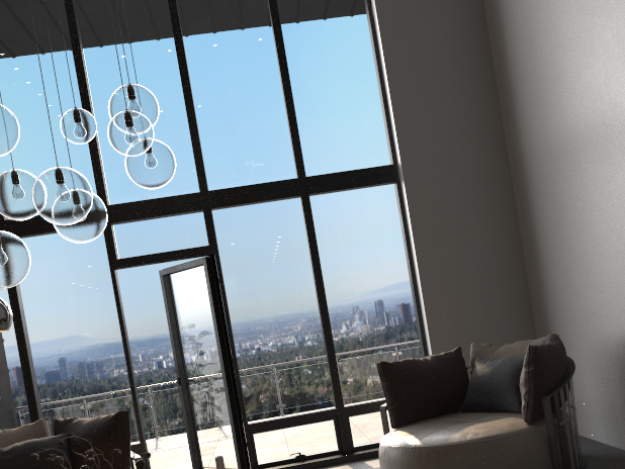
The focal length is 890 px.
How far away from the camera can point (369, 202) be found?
800 cm

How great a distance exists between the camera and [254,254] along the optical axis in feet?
25.9

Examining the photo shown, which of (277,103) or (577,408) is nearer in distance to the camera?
(577,408)

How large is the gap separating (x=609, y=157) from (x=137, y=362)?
68.4 feet

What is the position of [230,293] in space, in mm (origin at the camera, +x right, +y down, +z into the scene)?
(-721, 527, 7836)

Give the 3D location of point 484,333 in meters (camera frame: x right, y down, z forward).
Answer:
(1.52, 0.86, 7.67)

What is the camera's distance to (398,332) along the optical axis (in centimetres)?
789

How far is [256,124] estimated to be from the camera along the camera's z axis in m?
8.01

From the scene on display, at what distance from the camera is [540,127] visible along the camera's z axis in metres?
6.93

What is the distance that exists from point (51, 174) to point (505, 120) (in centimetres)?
499

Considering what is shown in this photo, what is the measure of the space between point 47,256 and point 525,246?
4.13 m

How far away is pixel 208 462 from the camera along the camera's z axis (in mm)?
8133

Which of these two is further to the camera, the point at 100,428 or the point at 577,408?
the point at 577,408

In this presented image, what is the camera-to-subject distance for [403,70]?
7.87 meters

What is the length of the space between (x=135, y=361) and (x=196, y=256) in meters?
18.0

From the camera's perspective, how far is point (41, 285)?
25.4 ft

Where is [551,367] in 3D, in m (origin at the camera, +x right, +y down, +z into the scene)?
(1.54, 0.85, 5.58)

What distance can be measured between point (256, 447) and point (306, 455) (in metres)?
0.45

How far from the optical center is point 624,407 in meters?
5.95

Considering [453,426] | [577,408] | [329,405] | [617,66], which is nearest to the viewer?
[617,66]

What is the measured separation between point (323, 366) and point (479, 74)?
292 cm

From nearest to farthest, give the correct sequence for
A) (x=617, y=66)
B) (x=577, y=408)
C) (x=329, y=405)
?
(x=617, y=66)
(x=577, y=408)
(x=329, y=405)

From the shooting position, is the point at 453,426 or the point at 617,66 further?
the point at 453,426
